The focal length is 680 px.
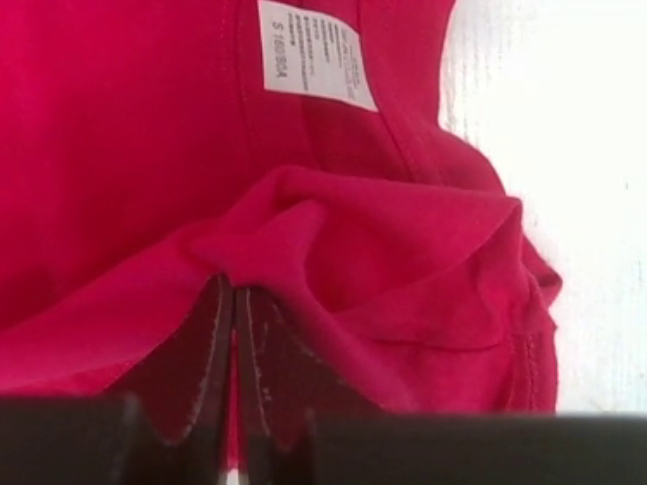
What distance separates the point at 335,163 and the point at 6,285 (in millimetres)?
121

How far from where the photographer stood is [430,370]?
20.4cm

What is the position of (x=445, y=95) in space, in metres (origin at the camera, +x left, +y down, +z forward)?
(-0.038, -0.046, 0.215)

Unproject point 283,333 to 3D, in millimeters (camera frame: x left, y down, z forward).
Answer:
(7, 15, 110)

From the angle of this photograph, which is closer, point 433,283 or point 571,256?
point 433,283

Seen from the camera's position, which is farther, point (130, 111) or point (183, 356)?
point (130, 111)

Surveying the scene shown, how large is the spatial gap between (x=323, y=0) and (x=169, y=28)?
0.050 meters

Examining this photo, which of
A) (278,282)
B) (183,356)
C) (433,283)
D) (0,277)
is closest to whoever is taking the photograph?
(183,356)

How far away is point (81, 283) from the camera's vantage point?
0.219 m

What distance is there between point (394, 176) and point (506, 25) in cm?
5.9

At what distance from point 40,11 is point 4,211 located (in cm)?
6.8

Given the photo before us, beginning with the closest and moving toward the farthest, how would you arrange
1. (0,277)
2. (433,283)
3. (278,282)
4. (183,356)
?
(183,356) < (278,282) < (433,283) < (0,277)

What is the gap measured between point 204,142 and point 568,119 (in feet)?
0.374

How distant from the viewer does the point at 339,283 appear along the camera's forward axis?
19.2 cm

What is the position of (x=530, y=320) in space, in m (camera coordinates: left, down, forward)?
(-0.061, 0.023, 0.210)

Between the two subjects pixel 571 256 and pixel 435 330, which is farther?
pixel 571 256

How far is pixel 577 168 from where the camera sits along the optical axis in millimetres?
221

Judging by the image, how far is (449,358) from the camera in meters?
0.206

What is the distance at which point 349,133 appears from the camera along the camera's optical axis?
0.655ft

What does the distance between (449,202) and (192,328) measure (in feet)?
0.319

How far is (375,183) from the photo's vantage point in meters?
0.181

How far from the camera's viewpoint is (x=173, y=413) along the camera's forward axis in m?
0.076

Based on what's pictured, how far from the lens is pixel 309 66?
0.188 metres
